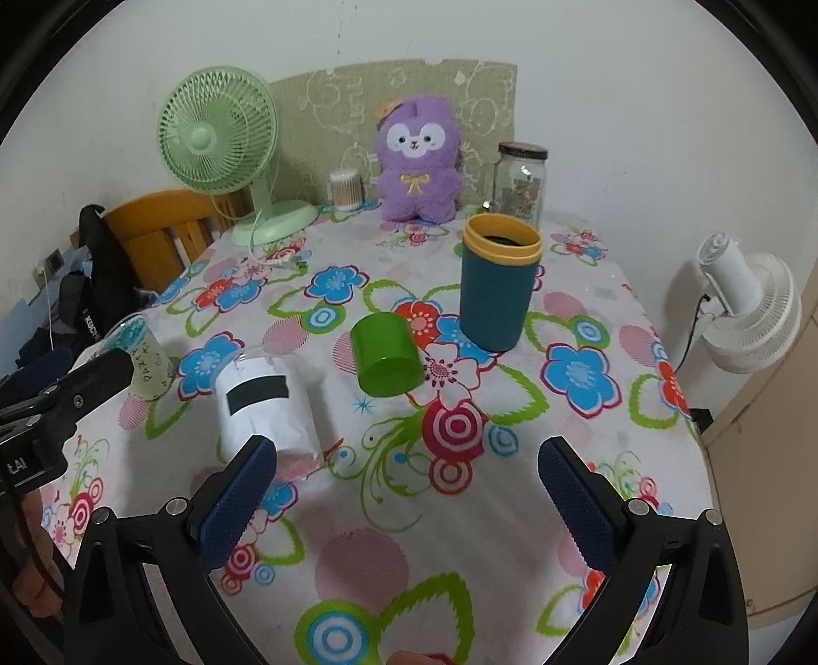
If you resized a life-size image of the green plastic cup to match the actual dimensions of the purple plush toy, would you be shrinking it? No
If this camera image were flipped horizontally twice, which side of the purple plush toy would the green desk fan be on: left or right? Left
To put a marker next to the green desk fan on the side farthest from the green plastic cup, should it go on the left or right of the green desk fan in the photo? Left
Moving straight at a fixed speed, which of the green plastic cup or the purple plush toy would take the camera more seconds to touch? The purple plush toy
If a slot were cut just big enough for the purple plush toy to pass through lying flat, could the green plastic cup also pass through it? Yes
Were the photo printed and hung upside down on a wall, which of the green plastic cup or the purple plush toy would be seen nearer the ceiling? The green plastic cup
